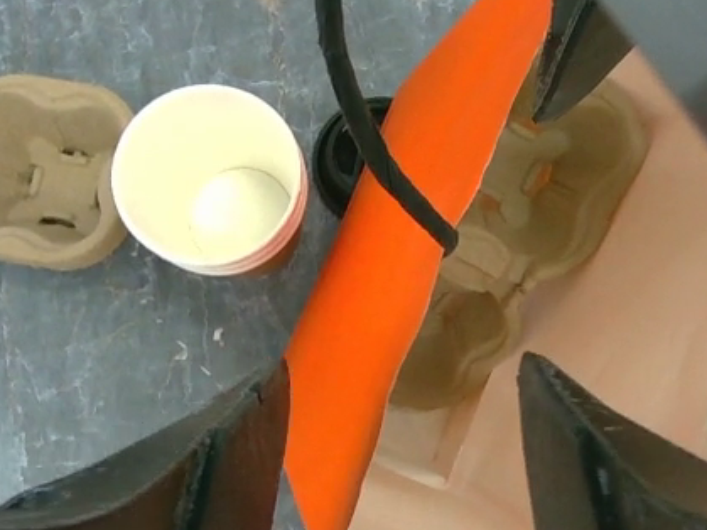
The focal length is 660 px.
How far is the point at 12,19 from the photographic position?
0.465m

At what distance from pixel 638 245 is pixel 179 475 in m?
0.265

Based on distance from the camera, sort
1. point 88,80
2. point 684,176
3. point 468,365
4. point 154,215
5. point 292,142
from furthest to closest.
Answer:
point 88,80
point 468,365
point 154,215
point 292,142
point 684,176

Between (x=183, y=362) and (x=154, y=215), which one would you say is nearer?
(x=154, y=215)

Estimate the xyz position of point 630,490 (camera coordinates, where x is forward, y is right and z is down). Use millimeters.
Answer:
(73, 32, 26)

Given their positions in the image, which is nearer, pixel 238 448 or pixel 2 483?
pixel 238 448

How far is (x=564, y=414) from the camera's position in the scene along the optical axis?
0.103 metres

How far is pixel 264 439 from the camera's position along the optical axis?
12.0cm

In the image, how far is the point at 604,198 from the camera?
1.062ft

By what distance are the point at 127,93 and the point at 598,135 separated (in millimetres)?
304

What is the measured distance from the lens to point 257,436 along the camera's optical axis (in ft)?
0.379

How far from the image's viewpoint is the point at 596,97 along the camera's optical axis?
0.317 metres

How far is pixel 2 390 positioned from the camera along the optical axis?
1.374 feet

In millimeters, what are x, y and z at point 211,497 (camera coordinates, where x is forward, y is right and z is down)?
(89, -19, 31)

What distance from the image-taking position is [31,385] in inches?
16.49

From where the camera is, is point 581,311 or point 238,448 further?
point 581,311

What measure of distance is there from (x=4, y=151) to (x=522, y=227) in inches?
11.93

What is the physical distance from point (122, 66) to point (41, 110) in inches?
3.14

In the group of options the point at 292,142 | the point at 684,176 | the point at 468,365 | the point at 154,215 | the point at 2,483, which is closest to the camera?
the point at 684,176

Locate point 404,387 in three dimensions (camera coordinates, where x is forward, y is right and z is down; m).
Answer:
(0.385, 0.030, 0.072)

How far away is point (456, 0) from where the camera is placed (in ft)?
1.505

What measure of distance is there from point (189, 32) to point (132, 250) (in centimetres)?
15.3

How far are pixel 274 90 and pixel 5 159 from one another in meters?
0.167
